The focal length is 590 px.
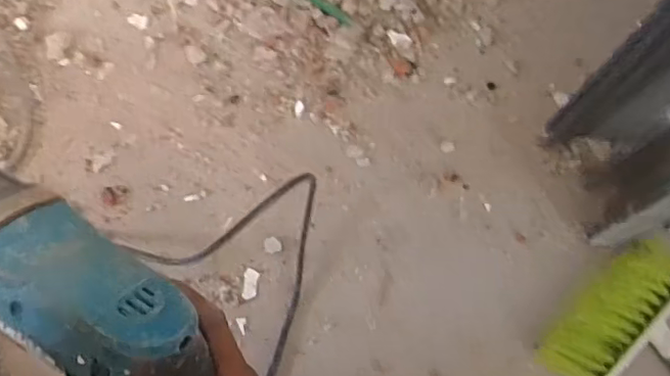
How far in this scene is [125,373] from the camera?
28.4cm

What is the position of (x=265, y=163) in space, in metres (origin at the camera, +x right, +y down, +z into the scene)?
(-0.079, -0.025, 0.652)

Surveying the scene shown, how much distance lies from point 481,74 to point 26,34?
1.712ft

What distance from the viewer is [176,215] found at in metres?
0.638

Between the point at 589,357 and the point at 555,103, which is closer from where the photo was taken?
the point at 589,357

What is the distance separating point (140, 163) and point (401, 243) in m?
0.301

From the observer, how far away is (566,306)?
2.069 ft

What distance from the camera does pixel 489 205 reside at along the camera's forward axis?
0.655m

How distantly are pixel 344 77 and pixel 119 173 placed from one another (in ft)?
0.899

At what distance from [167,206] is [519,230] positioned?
0.381 meters

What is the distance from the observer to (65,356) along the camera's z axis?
0.296m

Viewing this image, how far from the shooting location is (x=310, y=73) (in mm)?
675

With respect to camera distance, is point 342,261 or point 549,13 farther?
point 549,13

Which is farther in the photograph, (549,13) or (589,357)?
(549,13)

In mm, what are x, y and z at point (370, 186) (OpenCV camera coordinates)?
(37, 0, 651)

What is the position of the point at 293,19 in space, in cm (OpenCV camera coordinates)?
(-4.9, -18.5, 66.3)

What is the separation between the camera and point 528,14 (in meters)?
0.700

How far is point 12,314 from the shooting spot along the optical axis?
1.014 feet

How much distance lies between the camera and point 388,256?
0.638 metres

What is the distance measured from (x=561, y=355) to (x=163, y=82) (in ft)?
1.704

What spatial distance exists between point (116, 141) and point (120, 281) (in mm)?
390
